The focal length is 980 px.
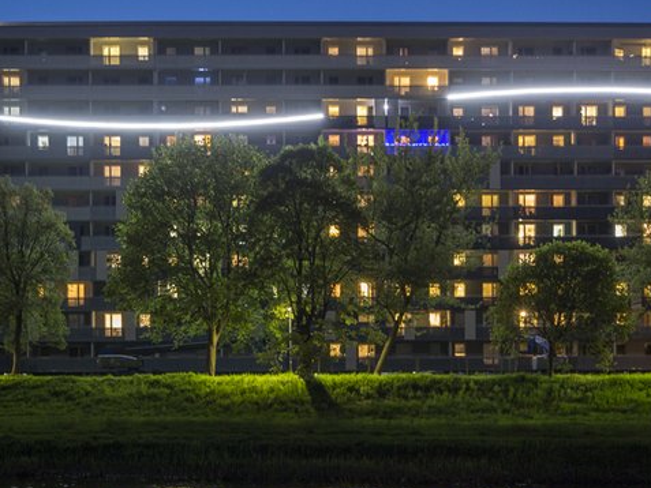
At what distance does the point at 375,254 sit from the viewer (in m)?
61.3

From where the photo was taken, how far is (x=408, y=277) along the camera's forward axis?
60577mm

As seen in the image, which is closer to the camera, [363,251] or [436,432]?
[436,432]

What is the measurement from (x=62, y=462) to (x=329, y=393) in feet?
63.0

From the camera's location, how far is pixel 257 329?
6935 cm

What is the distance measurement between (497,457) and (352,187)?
25448 millimetres

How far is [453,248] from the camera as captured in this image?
6338cm

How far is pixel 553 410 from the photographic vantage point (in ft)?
177

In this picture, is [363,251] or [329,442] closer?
[329,442]

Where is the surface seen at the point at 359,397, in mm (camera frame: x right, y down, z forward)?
(1912, 8671, 55621)

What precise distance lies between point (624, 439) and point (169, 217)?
112 ft

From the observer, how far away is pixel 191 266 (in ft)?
211

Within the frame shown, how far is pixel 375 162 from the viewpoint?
6521cm

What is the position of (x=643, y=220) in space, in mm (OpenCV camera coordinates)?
(24318, -1837, 75979)

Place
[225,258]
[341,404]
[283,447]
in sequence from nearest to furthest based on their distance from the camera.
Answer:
[283,447] → [341,404] → [225,258]

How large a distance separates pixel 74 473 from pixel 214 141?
31.4 m

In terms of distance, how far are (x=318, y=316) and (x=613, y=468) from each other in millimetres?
23720

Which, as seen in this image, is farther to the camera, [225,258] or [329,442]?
[225,258]

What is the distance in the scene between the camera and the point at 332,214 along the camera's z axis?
189ft

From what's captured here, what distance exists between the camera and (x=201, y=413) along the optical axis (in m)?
53.9

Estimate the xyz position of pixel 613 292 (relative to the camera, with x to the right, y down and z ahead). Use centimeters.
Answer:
(1868, 314, 6447)

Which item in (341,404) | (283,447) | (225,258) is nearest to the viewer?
(283,447)

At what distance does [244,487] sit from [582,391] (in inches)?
1065
